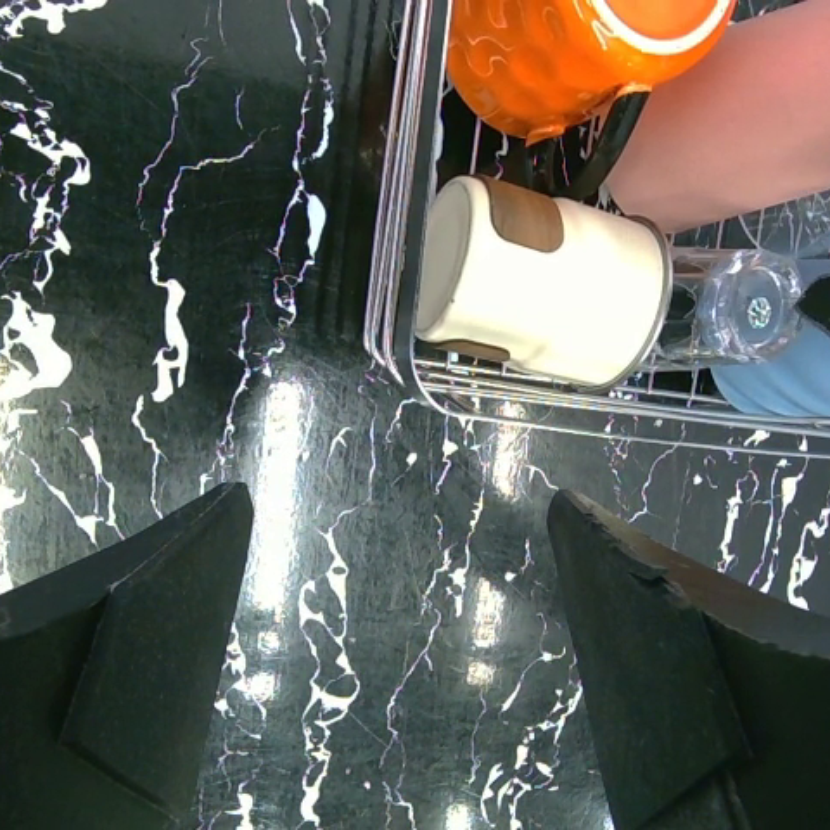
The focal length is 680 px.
For 'the gripper does not have the orange mug on its ___ side' to be accurate in the camera view, which word goes in the blank, right or left?
Options: left | right
-> left
In the camera image, which way does the gripper travel when it goes straight from the orange mug over to the salmon-pink tumbler: right or left?
Options: left | right
-> right
Measuring x from the photo's centre, increasing to the right, is the salmon-pink tumbler's horizontal error negative or positive?
Options: negative | positive
-> positive
